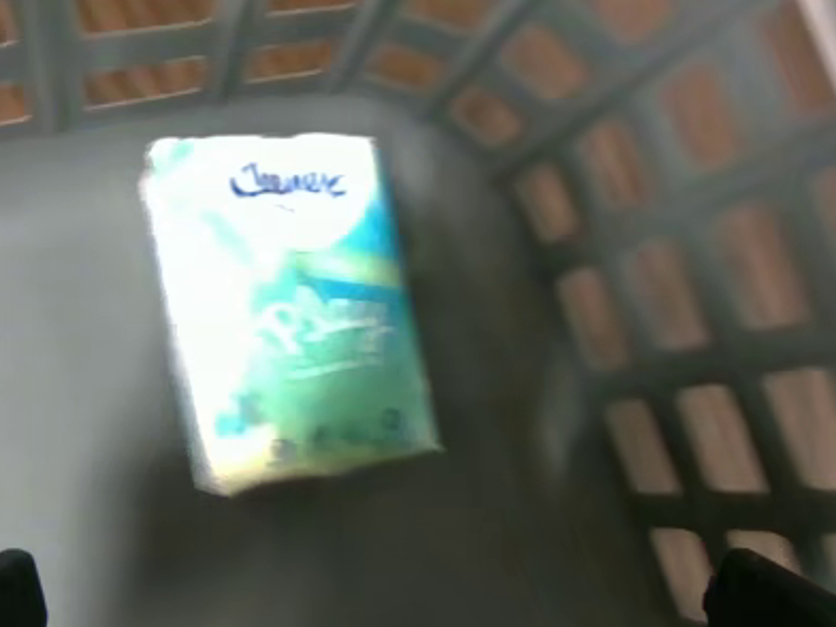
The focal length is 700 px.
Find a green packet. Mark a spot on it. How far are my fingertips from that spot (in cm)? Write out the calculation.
Where the fingertips would meet: pixel (362, 592), depth ≈ 9.5 cm
Green packet: pixel (306, 395), depth ≈ 14.6 cm
Ahead = object depth - fingertip depth = 14.6 - 9.5 = 5.1 cm
Right of the fingertips ≈ -1.2 cm
Down from the fingertips ≈ -2.4 cm
Straight-line distance = √(ahead² + right² + down²) = √(5.1² + (-1.2)² + (-2.4)²) = 5.8 cm
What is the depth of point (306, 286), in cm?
14.9
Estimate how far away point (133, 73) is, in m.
0.13
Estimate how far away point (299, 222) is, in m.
0.15
